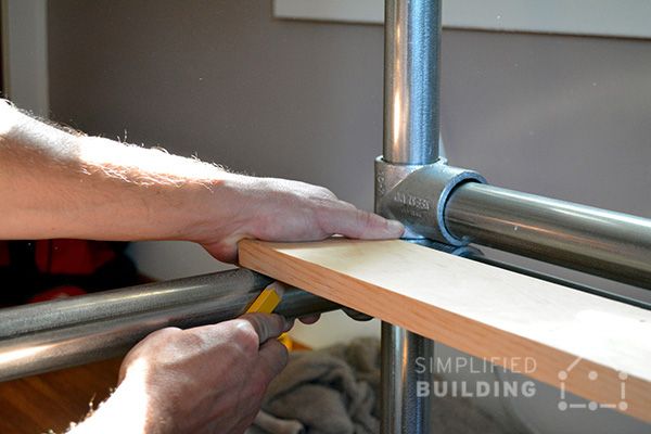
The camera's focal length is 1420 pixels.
The range from the camera to the pipe joint connector at pixel column 420, row 196 is 102.6 centimetres.
